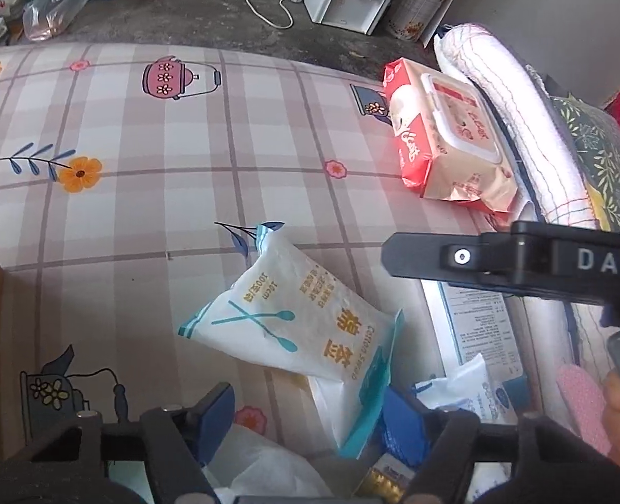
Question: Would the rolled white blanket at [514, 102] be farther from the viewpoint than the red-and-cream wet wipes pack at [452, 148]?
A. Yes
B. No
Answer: A

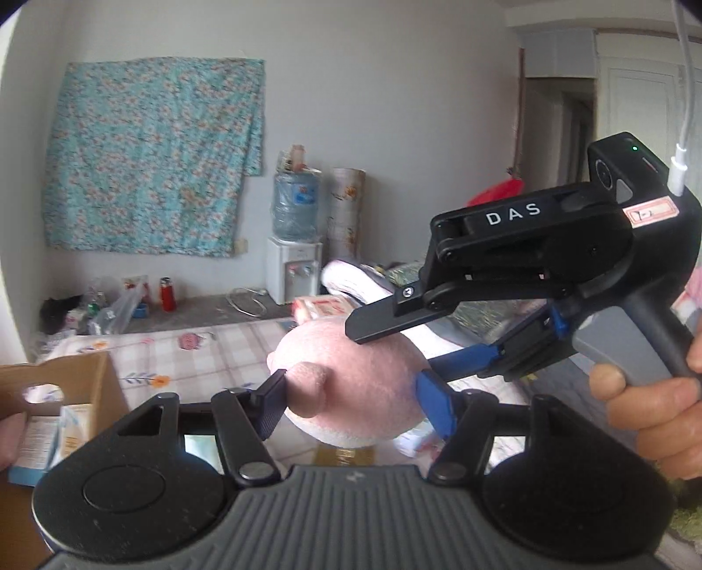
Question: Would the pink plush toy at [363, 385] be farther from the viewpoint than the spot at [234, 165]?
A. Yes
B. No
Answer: B

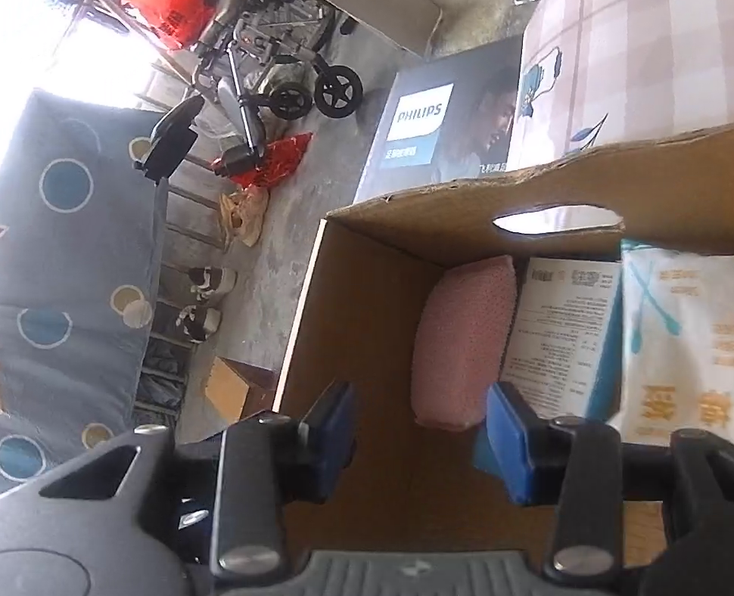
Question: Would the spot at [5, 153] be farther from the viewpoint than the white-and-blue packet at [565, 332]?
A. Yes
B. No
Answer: A

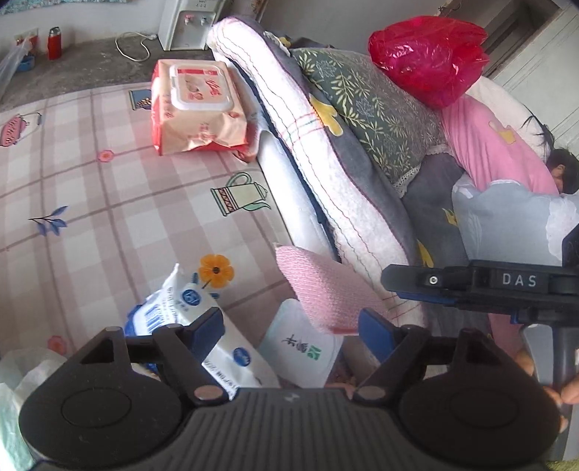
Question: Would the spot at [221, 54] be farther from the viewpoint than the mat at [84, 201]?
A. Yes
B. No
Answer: A

